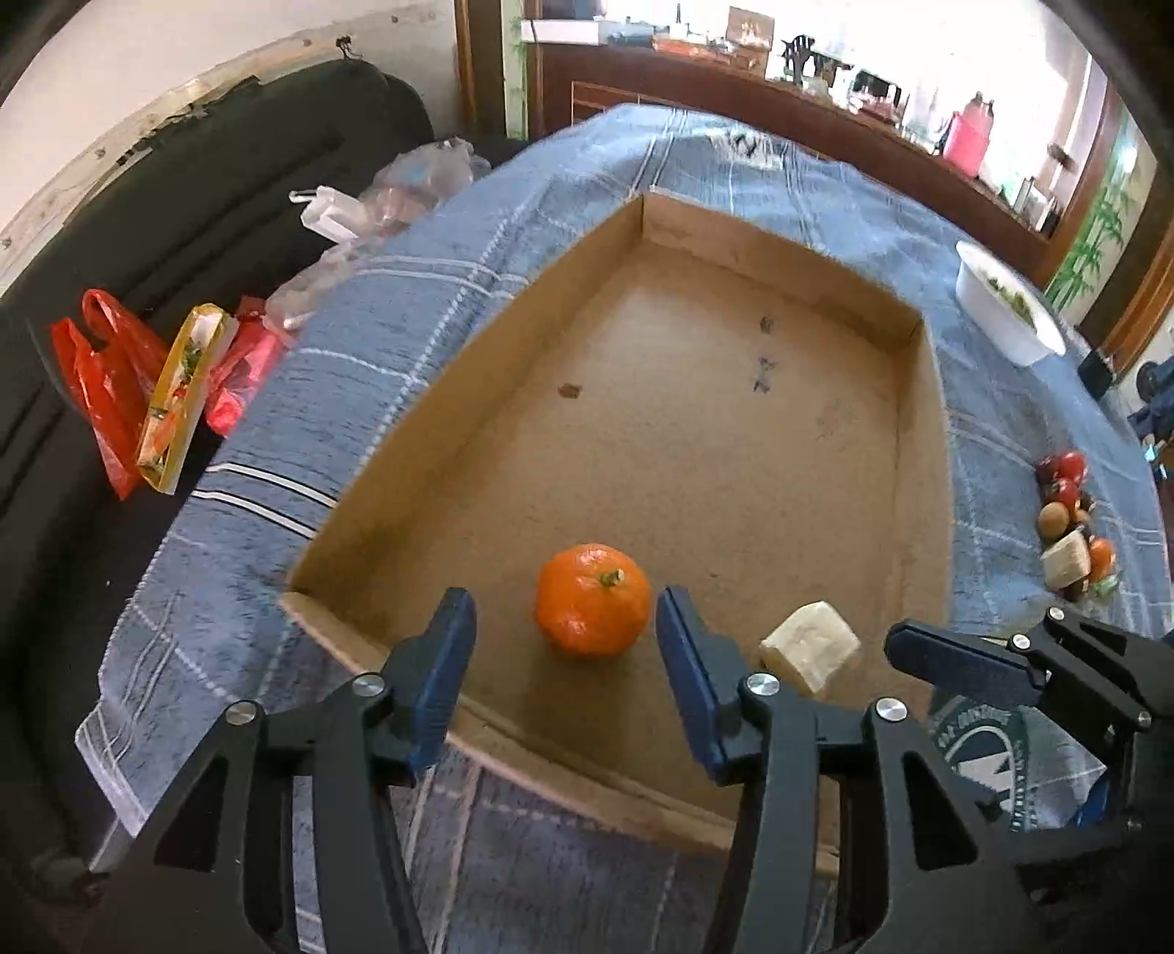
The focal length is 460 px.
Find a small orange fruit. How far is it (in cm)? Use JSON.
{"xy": [593, 601], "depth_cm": 12.6}
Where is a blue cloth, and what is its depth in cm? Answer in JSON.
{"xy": [202, 637], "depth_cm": 12.4}
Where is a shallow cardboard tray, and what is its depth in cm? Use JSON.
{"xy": [752, 428], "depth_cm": 19.5}
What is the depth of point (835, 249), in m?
0.297
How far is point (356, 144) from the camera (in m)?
0.728
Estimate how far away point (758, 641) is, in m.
0.149
